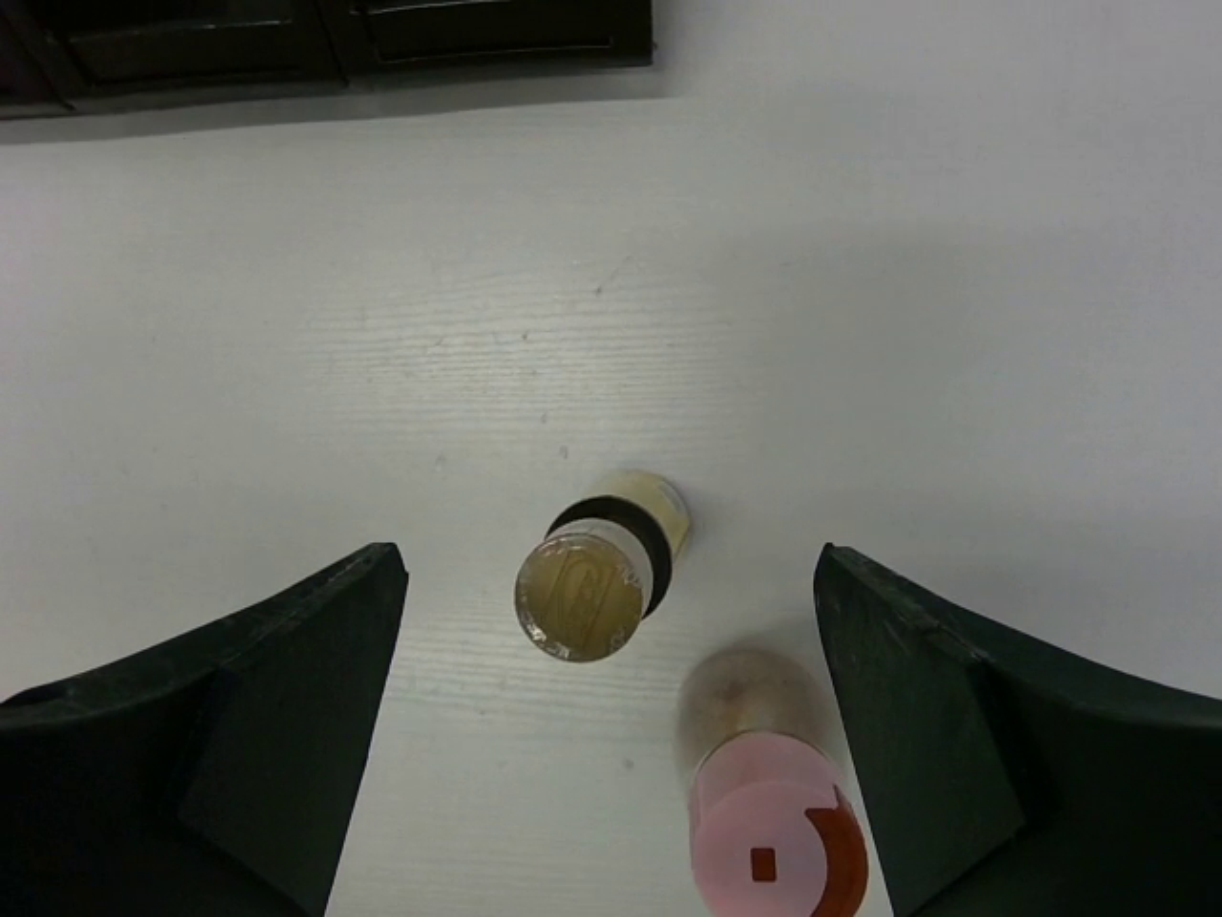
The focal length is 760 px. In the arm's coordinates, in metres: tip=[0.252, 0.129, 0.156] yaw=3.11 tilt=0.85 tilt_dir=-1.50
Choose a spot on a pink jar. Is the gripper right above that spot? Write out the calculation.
Pink jar: at (774, 849)
Going straight down, the gripper lands at: (610, 554)
Error right in the image ≈ 0.038 m
Error up in the image ≈ -0.084 m
Image right, in the arm's axes = (cos(yaw), sin(yaw)) = (cos(3.11), sin(3.11)) = (-1.000, 0.032)
Image up, in the arm's axes = (-sin(yaw), cos(yaw)) = (-0.032, -1.000)
Move = error right · image right + error up · image up = 0.038 · (-1.000, 0.032) + (-0.084) · (-0.032, -1.000) = (-0.035, 0.085) m
Goal = tip + move = (0.252, 0.129) + (-0.035, 0.085) = (0.217, 0.214) m
Length of the move = √((-0.035)² + 0.085²) = 0.092 m
Lined up (within 0.02 m)? 0.092 ≥ 0.02, so no
